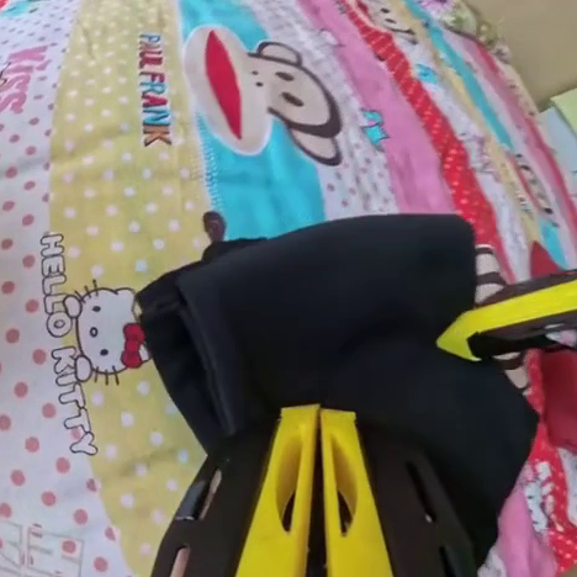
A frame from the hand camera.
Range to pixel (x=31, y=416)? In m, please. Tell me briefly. Depth: 0.141 m.
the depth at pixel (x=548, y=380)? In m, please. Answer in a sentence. It's about 0.364 m away.
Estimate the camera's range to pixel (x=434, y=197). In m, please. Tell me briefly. Close to 0.387 m.
